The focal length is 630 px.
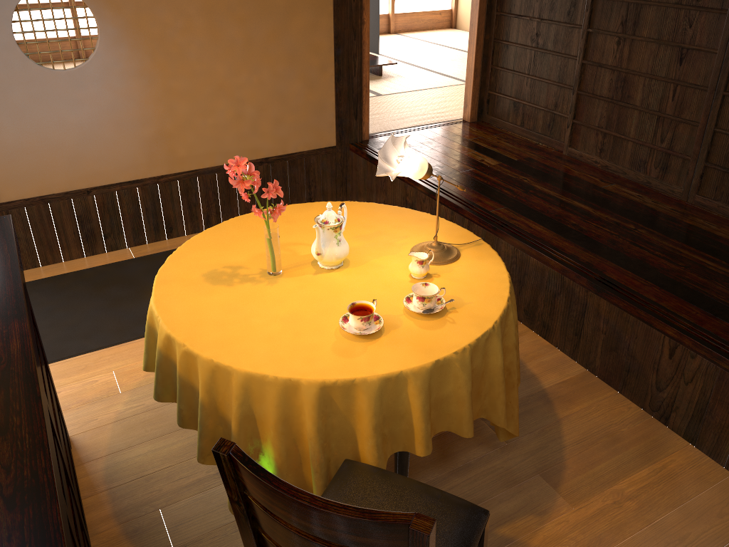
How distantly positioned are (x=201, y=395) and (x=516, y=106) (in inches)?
141

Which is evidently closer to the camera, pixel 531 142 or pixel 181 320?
pixel 181 320

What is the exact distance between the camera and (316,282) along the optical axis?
2.28m

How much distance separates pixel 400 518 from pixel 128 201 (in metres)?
3.33

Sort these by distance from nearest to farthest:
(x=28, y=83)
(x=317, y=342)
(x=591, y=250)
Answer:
(x=317, y=342) → (x=591, y=250) → (x=28, y=83)

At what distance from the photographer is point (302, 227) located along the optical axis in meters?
2.69

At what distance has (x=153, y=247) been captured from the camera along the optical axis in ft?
13.3

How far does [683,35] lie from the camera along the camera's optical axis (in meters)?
3.40

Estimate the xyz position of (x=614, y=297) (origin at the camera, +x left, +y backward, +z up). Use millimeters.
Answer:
(-1067, -2699, -180)

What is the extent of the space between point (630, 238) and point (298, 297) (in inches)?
73.6

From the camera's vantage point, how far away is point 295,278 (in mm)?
2307

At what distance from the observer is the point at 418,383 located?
185 cm

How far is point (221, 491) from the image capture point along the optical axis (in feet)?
7.58

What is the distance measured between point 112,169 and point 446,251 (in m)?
2.34

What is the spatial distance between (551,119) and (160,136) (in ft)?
8.64

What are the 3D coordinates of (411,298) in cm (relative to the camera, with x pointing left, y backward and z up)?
(-16, -216, -15)

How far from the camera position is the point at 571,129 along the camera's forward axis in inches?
166

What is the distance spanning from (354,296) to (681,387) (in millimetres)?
1380

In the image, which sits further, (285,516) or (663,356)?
(663,356)

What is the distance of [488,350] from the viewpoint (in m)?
2.05

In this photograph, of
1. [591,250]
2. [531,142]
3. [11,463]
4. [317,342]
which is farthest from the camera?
[531,142]

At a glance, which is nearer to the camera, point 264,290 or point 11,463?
point 11,463

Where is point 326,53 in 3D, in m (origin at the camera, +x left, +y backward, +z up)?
(0.25, -4.18, 1.33)
